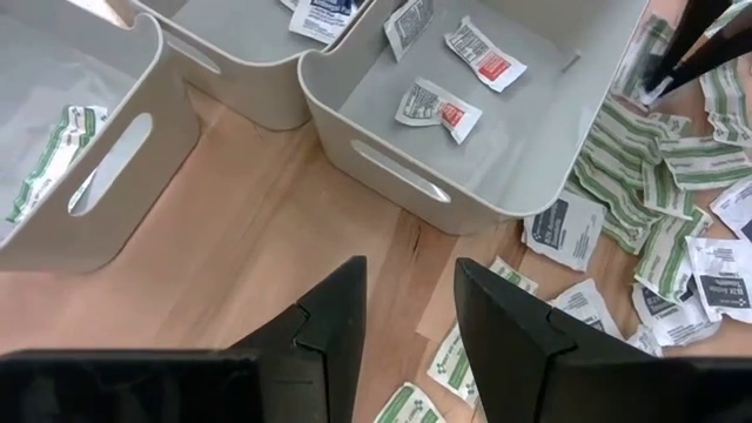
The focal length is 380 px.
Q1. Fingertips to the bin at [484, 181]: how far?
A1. 0.165m

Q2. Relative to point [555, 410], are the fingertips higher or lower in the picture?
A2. higher

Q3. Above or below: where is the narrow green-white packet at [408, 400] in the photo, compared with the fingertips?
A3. below

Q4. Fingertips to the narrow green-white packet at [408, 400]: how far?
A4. 0.137m

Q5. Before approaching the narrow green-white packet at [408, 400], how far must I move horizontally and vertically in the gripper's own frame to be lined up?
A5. right: 0.007m, down: 0.118m

